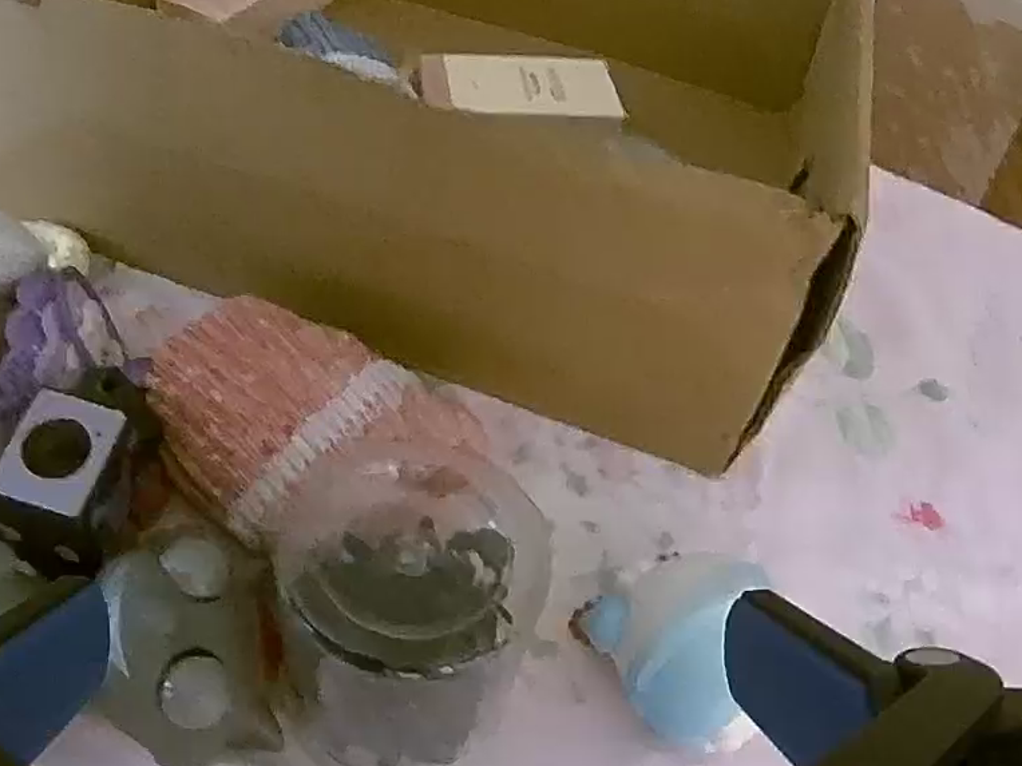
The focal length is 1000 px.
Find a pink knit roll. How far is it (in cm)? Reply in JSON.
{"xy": [256, 391], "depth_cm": 25.6}
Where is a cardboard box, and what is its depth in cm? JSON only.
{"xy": [636, 294], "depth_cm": 25.0}
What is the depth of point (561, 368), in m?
0.28
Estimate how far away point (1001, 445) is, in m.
0.31
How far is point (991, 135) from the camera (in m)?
0.45
